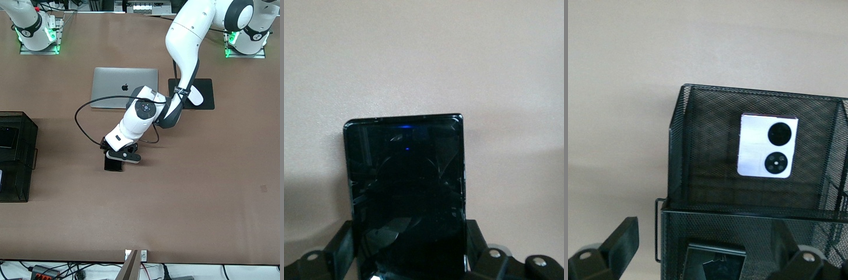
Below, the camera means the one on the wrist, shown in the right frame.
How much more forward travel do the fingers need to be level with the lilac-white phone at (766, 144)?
Approx. 5.6 inches
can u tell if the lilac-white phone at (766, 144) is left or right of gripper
Right
